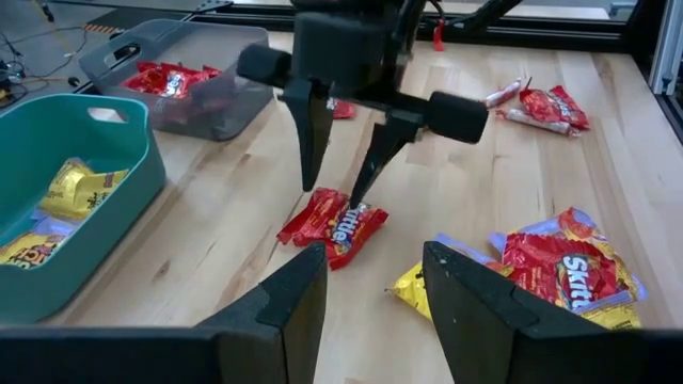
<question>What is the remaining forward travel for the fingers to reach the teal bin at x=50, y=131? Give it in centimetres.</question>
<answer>around 25.2 cm</answer>
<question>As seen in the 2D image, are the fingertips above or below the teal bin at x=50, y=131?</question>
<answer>below</answer>
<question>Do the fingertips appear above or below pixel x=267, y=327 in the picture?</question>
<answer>above</answer>
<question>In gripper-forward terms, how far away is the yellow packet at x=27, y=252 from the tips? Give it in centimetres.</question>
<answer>around 15.4 cm</answer>
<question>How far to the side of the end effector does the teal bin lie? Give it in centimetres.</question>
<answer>left 31.1 cm</answer>
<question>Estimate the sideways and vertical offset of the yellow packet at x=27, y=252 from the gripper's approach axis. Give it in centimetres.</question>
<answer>left 27.5 cm / down 8.6 cm</answer>
